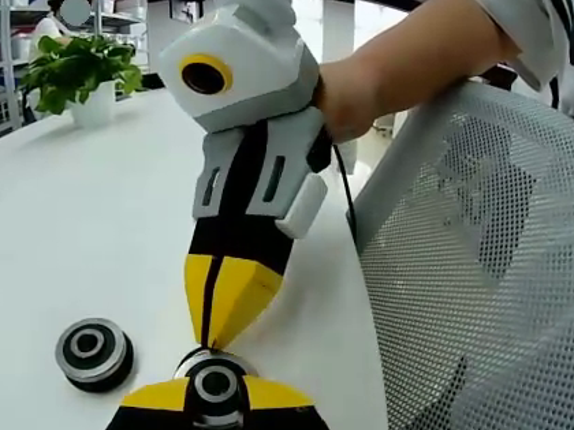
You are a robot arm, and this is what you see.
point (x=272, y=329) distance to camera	6.6 inches
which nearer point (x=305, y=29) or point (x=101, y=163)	point (x=101, y=163)
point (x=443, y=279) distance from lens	7.6 inches
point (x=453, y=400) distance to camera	5.1 inches
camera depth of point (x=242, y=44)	4.6 inches
